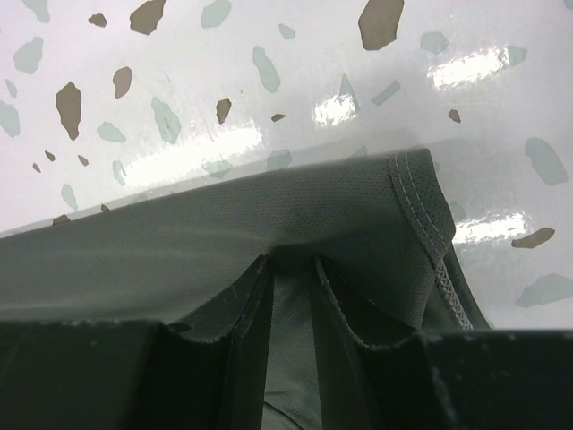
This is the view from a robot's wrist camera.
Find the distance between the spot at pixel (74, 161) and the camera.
Close to 16.8 cm.

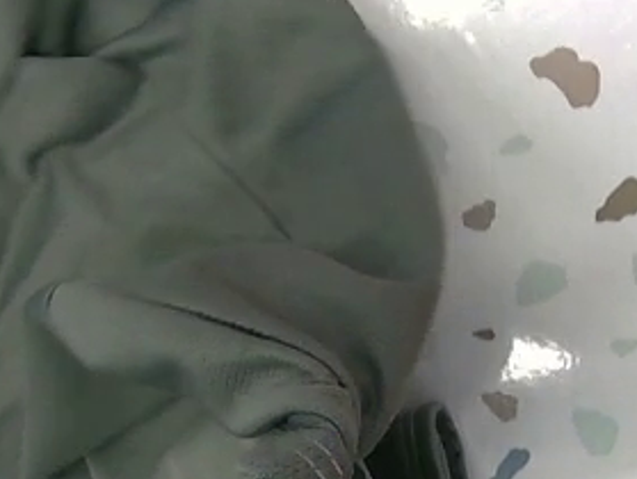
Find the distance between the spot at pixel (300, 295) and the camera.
Close to 21.0 cm.

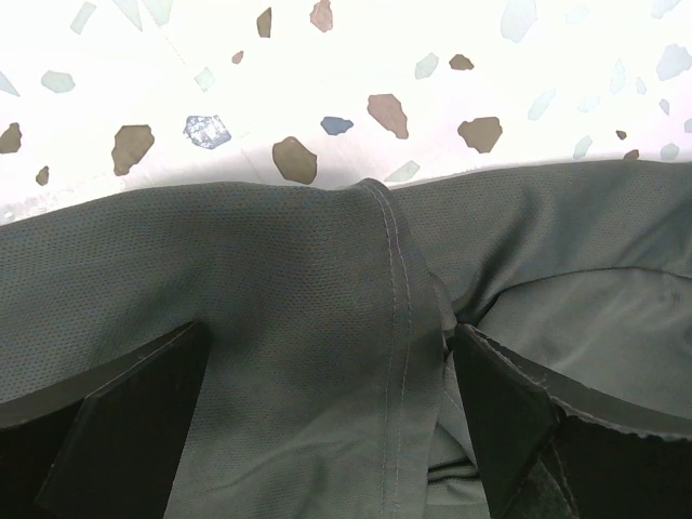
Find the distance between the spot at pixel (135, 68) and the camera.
Close to 13.8 cm.

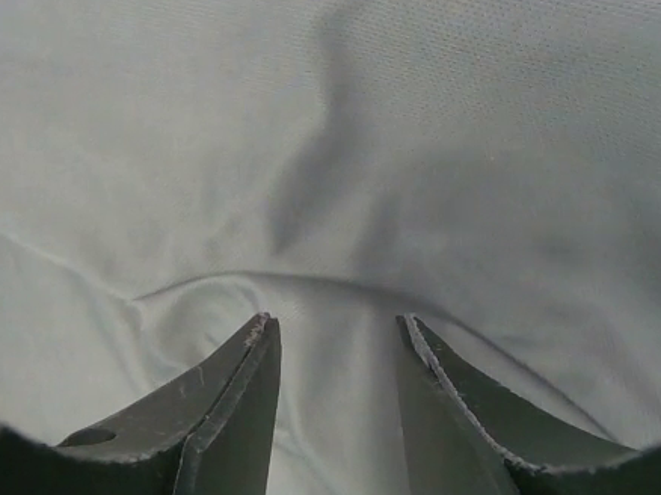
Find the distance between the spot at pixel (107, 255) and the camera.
Close to 22.3 cm.

